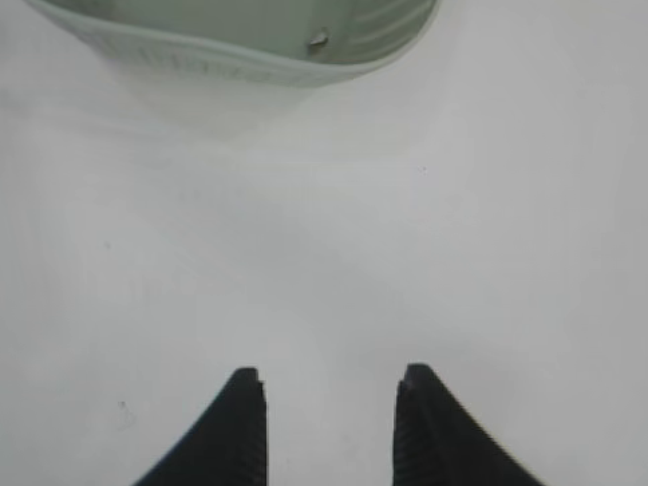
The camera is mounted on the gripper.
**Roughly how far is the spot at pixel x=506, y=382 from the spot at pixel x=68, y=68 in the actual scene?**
They're about 9.9 inches apart.

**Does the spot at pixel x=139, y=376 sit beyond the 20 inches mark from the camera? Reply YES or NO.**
NO.

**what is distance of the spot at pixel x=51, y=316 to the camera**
Estimated at 11.3 inches.

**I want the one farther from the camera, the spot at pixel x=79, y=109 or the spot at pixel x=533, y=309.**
The spot at pixel x=533, y=309, it's more distant.

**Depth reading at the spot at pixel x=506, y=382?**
13.0 inches, roughly.

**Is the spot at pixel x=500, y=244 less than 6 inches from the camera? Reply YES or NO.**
NO.

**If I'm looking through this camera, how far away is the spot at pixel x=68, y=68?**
It's about 11.2 inches away.

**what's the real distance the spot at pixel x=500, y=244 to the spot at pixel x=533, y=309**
1.5 inches or so.

